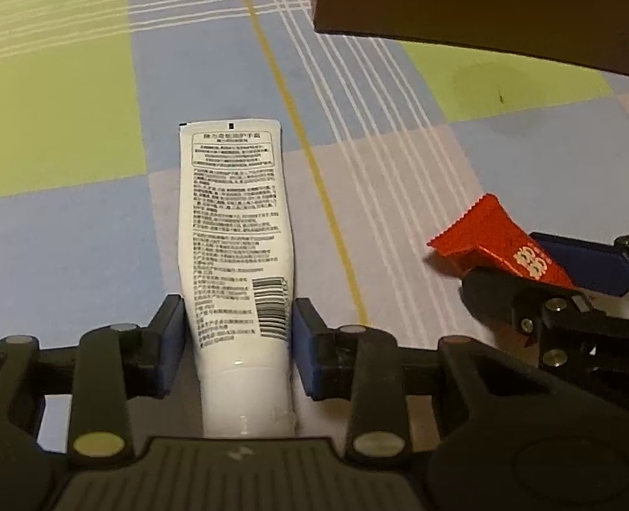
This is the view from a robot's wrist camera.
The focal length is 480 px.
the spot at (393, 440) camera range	6.9 centimetres
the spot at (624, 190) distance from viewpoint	22.8 centimetres
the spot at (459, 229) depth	18.0 centimetres
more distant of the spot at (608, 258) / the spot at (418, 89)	the spot at (418, 89)
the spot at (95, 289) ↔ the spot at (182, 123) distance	8.5 centimetres
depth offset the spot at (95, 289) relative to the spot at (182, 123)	-3.7 centimetres
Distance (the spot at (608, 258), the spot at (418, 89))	12.9 centimetres
